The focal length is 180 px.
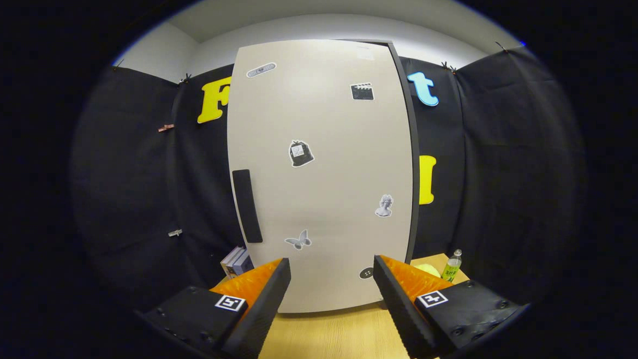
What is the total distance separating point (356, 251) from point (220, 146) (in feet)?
2.63

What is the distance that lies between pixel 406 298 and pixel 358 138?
0.883ft

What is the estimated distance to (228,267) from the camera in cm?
45.6

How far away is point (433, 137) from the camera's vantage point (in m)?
0.77

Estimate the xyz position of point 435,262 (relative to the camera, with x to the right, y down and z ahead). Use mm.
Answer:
(549, 451, 630)

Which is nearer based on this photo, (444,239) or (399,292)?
(399,292)

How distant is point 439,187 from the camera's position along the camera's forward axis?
2.670 feet

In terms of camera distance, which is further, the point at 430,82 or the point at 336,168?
the point at 430,82

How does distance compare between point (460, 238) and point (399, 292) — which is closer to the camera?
point (399, 292)

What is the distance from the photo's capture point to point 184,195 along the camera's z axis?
0.78m

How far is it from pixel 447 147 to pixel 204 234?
1449 millimetres

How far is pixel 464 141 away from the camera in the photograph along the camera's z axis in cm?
75.9

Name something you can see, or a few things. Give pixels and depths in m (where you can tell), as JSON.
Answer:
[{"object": "light wooden tabletop", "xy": [332, 336]}, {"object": "bust-figure sticker", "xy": [385, 205], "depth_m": 0.307}, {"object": "black bag-shaped sticker", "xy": [300, 153]}, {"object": "clapperboard sticker", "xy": [362, 91]}, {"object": "grey butterfly sticker", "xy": [299, 241]}, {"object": "long black vertical bar handle", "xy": [247, 205]}]

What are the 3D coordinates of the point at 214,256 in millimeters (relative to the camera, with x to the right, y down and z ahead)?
(-617, 501, 815)

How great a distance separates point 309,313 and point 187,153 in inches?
40.15

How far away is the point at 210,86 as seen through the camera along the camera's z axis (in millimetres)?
728

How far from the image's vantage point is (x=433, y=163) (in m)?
0.80

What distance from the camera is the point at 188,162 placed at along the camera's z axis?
2.544 feet
